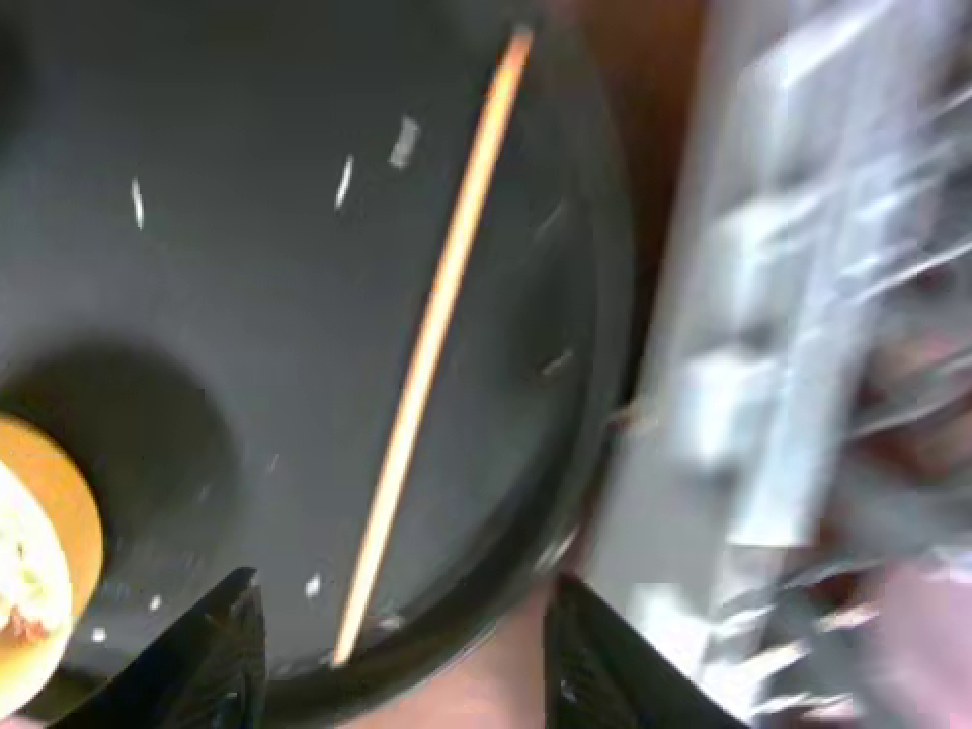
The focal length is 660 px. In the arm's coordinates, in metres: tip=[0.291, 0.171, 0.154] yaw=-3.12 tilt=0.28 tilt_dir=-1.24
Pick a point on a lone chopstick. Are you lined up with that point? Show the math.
Lone chopstick: pixel (430, 347)
Spot straight below the gripper: (432, 382)
Error right in the image ≈ -0.001 m
Error up in the image ≈ 0.014 m
Image right, in the arm's axes = (cos(yaw), sin(yaw)) = (cos(-3.12), sin(-3.12)) = (-1.000, -0.022)
Image up, in the arm's axes = (-sin(yaw), cos(yaw)) = (0.022, -1.000)
Move = error right × image right + error up × image up = -0.001 × (-1.000, -0.022) + 0.014 × (0.022, -1.000) = (0.001, -0.014) m
New position = tip + move = (0.291, 0.171) + (0.001, -0.014) = (0.292, 0.157) m
Distance to move = √(0.001² + (-0.014)²) = 0.014 m
Lined up (within 0.02 m)? 0.014 < 0.02, so yes
